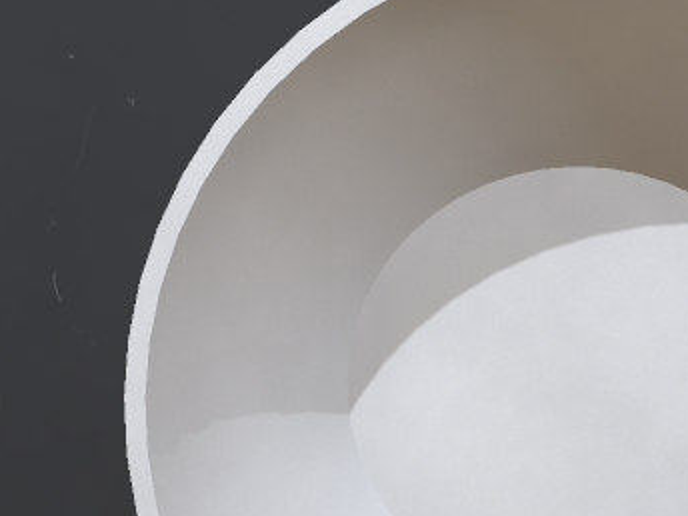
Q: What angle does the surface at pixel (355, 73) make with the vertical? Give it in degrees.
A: 29°
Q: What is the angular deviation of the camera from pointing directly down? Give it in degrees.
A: 11°
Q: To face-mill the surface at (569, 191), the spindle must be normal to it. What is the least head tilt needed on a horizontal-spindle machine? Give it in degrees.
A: 90°
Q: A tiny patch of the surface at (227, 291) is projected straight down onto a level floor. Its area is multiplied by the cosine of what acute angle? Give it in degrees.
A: 57°
